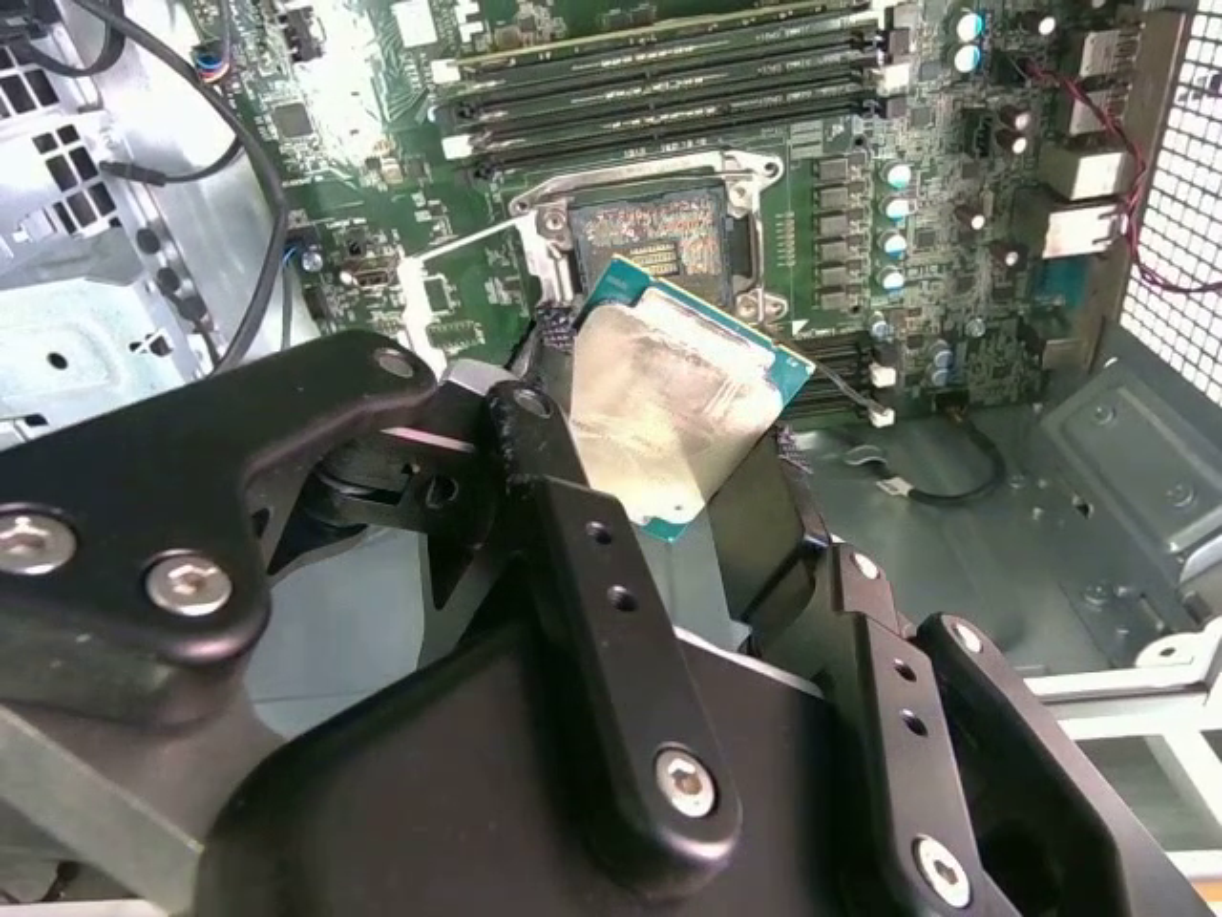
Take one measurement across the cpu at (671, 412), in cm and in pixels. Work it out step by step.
Actual span ≈ 4.0 cm
Edge pixels: (572, 356), (745, 454)
Span in the image = sqrt((745 - 572)^2 + (454 - 356)^2) = 199 px
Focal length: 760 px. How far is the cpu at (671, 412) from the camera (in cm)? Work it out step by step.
Depth = focal length * actual span / span in the image = 760 * 4.0 / 199 = 15.3 cm
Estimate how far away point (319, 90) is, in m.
0.27
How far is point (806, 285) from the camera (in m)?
0.30
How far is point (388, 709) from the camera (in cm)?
6.4
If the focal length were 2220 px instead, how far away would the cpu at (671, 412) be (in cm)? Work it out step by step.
Depth = focal length * actual span / span in the image = 2220 * 4.0 / 199 = 44.6 cm
